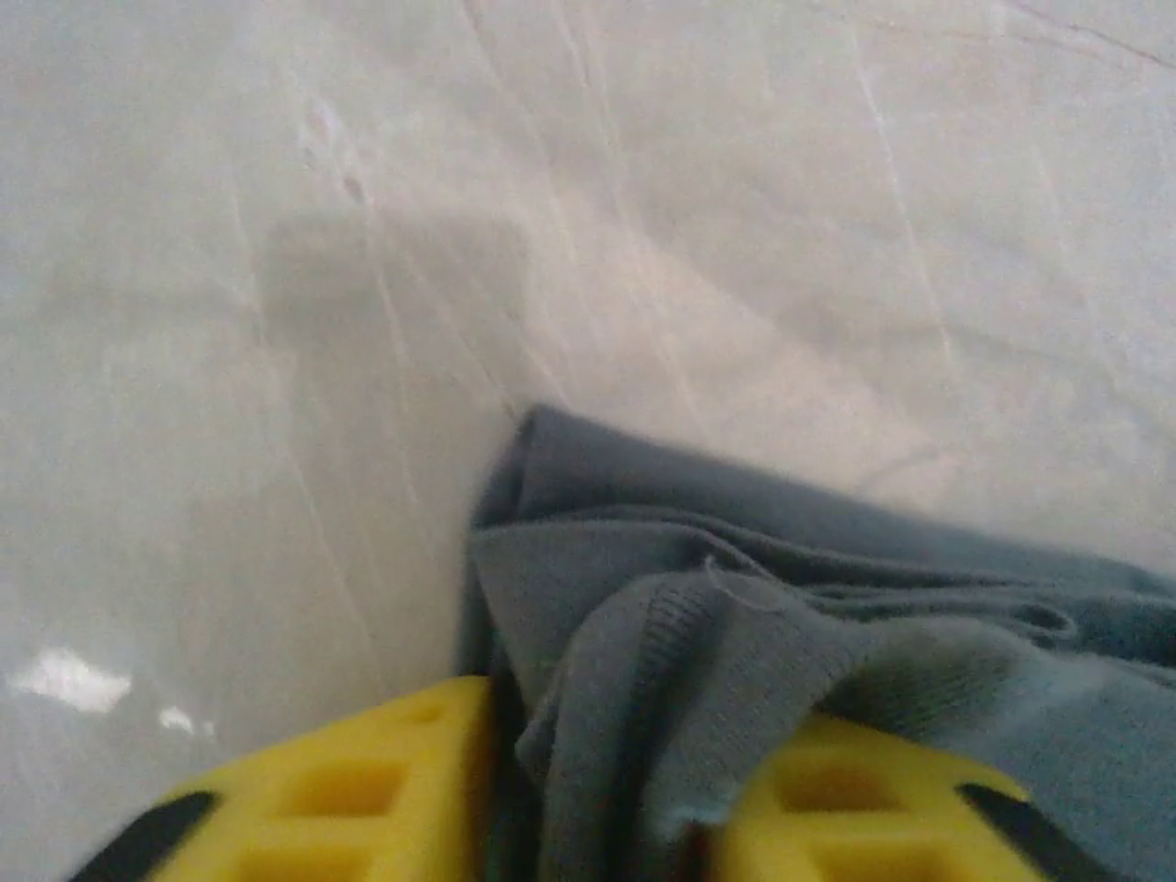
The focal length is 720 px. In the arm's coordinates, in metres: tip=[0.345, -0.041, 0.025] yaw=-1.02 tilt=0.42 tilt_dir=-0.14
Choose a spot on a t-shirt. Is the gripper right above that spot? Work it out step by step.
T-shirt: at (735, 607)
Spot straight below the gripper: (583, 716)
Error right in the image ~ 0.010 m
Error up in the image ~ 0.022 m
Image right, in the arm's axes = (cos(yaw), sin(yaw)) = (cos(-1.02), sin(-1.02)) = (0.523, -0.852)
Image up, in the arm's axes = (-sin(yaw), cos(yaw)) = (0.852, 0.523)
Move = error right * image right + error up * image up = 0.010 * (0.523, -0.852) + 0.022 * (0.852, 0.523) = (0.024, 0.003) m
Target = tip + move = (0.345, -0.041) + (0.024, 0.003) = (0.369, -0.038) m
Distance to move = sqrt(0.024**2 + 0.003**2) = 0.024 m
Lined up (within 0.02 m)? 0.024 >= 0.02, so no
